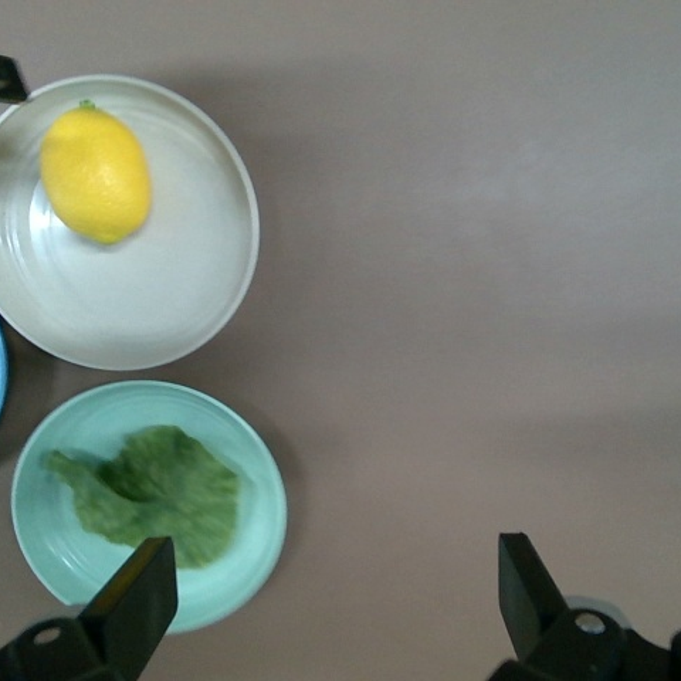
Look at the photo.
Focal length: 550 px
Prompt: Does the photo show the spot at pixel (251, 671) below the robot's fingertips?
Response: yes

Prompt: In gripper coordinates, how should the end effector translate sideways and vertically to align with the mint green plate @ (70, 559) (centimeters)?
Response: left by 22.1 cm, down by 13.5 cm

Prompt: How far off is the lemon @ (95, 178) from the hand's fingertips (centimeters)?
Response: around 29.7 cm

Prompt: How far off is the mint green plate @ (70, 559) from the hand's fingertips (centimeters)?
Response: around 35.4 cm

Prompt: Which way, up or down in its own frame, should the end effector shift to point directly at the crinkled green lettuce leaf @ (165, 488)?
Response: down

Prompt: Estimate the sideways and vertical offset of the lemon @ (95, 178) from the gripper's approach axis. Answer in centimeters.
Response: left by 16.5 cm, up by 14.2 cm

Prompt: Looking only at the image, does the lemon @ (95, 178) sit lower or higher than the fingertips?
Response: higher

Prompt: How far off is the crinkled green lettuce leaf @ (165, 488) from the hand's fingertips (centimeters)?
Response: around 29.7 cm

